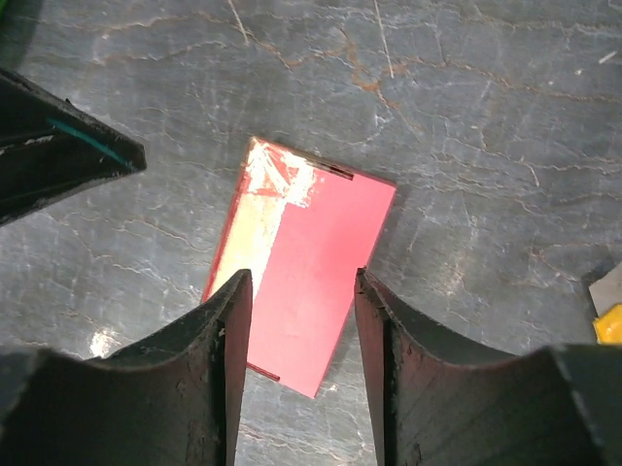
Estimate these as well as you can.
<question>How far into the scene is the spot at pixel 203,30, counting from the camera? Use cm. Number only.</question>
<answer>23.2</answer>
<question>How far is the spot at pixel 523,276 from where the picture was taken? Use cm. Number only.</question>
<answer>20.4</answer>
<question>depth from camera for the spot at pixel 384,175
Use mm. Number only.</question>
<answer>216</answer>
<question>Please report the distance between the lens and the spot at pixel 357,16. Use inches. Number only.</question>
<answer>8.3</answer>
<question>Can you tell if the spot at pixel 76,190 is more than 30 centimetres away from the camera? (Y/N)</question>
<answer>N</answer>
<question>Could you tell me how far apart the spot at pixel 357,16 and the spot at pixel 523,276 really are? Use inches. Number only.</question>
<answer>6.7</answer>
